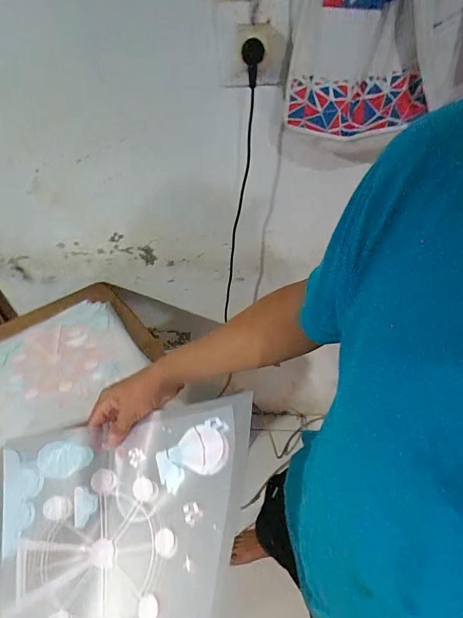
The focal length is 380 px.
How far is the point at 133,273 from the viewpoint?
108.2cm

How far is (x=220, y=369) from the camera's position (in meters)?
0.52

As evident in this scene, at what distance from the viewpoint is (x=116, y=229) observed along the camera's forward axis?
1.00m

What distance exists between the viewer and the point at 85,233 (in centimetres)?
100.5

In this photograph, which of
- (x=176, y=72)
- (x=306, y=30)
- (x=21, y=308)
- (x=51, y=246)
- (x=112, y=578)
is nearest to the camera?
(x=112, y=578)

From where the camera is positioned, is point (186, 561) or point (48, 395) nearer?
point (186, 561)

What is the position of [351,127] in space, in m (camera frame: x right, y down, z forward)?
(0.202, -0.305, 0.640)

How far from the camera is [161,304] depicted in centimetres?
116.5

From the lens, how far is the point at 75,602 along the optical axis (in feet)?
1.57

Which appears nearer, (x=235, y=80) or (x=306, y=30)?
(x=306, y=30)

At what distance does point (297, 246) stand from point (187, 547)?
28.90 inches

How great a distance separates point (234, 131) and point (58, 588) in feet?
2.91

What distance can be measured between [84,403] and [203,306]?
0.48 m

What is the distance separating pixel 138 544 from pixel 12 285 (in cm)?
94.2

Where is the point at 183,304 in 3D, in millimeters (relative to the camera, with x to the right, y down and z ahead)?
(-147, -15, 1166)

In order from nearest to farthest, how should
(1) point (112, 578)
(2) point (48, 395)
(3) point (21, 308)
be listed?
1. (1) point (112, 578)
2. (2) point (48, 395)
3. (3) point (21, 308)

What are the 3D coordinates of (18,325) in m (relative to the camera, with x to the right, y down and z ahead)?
(-0.577, 0.046, 1.025)

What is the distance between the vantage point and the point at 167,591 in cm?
45.1

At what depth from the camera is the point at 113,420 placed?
1.762 ft

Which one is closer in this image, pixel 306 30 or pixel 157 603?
pixel 157 603

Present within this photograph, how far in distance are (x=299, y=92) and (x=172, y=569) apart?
0.72 meters

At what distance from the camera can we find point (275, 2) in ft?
1.91

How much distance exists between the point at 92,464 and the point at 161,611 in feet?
0.64
